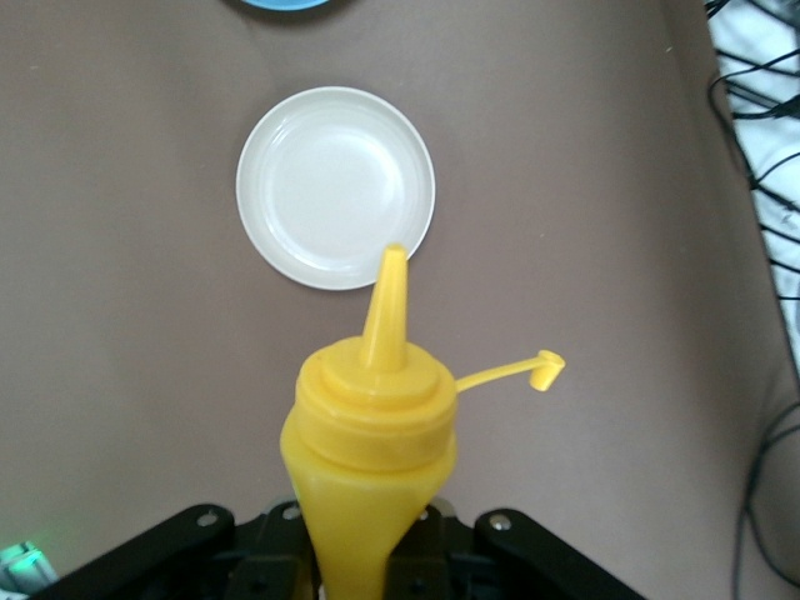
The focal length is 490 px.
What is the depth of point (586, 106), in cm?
49.6
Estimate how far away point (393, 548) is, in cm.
10.5
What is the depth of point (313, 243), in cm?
51.4
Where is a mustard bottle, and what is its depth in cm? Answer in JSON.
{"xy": [368, 438], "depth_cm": 9.8}
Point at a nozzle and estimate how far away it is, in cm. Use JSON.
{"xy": [381, 355], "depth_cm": 10.7}
